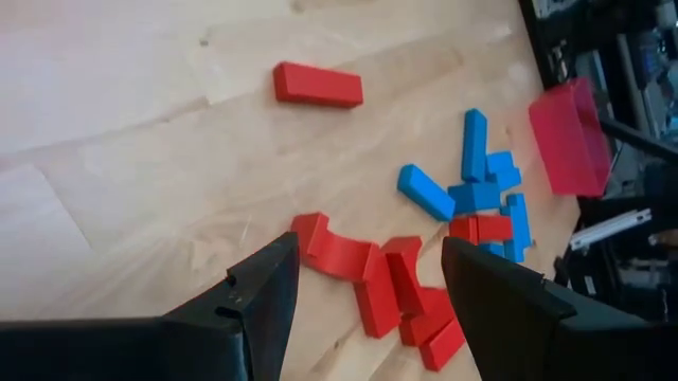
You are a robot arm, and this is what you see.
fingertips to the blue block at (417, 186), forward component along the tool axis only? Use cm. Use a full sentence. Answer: The forward distance from the fingertips along the gripper's pointing direction to the blue block at (417, 186) is 21.1 centimetres.
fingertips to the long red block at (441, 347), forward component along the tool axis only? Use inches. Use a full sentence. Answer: The long red block at (441, 347) lies ahead of the gripper tips, along the gripper axis, by 6.0 inches.
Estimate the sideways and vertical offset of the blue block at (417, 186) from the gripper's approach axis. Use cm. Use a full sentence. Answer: The sideways and vertical offset from the gripper's axis to the blue block at (417, 186) is 6.1 centimetres to the right and 4.9 centimetres down.
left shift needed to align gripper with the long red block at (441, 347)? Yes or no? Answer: no
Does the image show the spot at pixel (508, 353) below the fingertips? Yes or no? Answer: Yes.
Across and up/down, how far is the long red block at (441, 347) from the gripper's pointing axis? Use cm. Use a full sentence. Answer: The in-plane displacement from the gripper axis to the long red block at (441, 347) amounts to 8.2 centimetres to the right and 18.7 centimetres down.
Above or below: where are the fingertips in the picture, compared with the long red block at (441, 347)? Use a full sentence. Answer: The fingertips appear above the long red block at (441, 347) in the picture.
